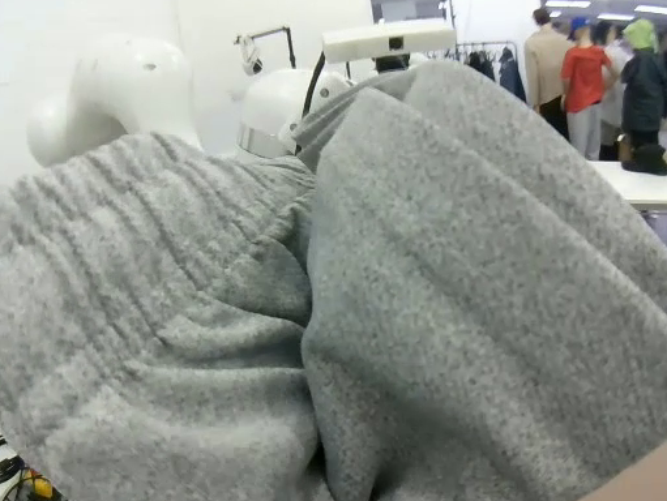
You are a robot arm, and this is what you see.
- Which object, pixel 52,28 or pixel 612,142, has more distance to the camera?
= pixel 612,142
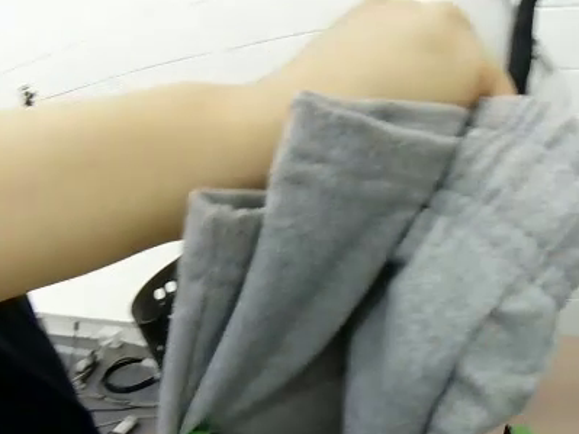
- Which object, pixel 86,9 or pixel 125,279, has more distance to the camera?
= pixel 86,9
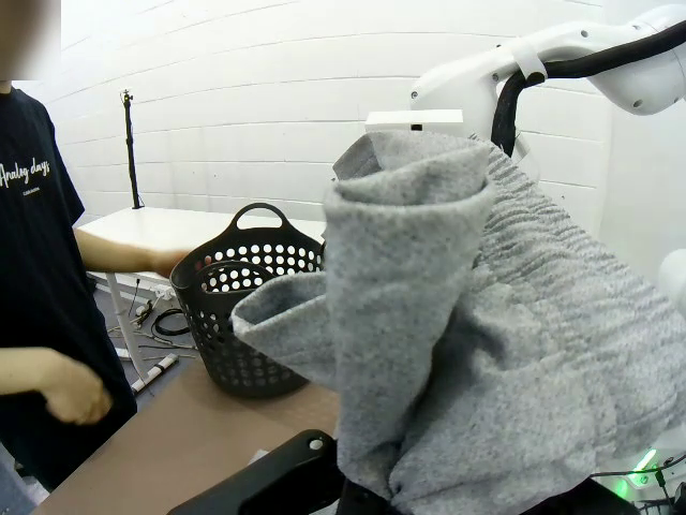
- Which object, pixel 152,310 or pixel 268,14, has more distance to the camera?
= pixel 152,310
